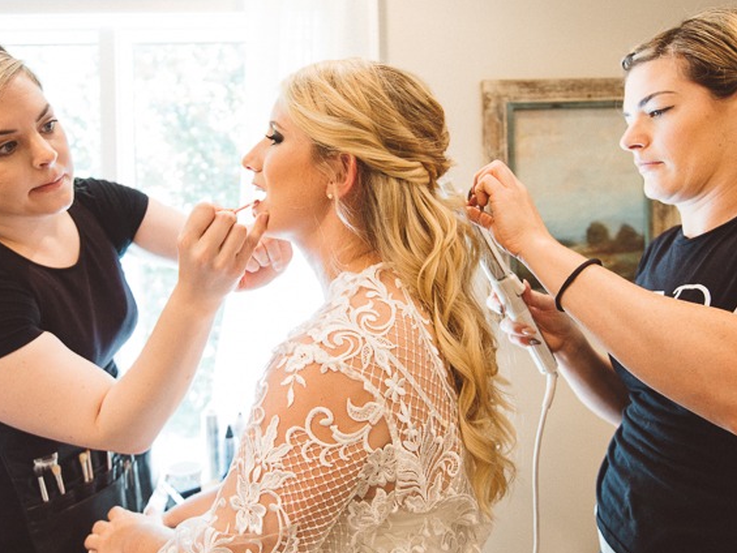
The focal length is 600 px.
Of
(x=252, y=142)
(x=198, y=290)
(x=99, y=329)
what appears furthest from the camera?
(x=252, y=142)

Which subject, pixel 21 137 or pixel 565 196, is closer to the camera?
pixel 21 137

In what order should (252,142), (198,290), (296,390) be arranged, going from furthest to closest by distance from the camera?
(252,142) > (198,290) > (296,390)

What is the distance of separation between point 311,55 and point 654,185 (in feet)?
3.85

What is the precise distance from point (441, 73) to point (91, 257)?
1320 mm

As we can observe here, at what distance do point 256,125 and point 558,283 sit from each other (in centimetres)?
126

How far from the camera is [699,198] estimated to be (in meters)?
1.05

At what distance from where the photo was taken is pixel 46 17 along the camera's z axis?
1.97 meters

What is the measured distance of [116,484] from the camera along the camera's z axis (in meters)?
1.23

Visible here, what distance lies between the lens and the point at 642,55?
107 cm

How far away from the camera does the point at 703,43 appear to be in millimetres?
985

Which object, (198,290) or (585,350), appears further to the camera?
(585,350)

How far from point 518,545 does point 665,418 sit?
1.36 meters

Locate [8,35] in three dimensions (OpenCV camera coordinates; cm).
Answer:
(-130, -87, 207)

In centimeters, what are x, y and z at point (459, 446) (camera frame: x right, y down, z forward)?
(13, 24, 87)

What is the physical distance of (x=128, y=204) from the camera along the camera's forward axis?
1396 mm

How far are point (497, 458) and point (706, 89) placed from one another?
69 cm

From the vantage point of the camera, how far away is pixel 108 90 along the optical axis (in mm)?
2100

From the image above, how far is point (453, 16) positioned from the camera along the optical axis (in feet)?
6.59

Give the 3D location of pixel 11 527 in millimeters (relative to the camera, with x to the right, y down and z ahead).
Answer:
(-654, 456, 1095)

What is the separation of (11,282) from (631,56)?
120 centimetres

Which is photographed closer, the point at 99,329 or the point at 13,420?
the point at 13,420

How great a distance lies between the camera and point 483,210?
3.30 ft
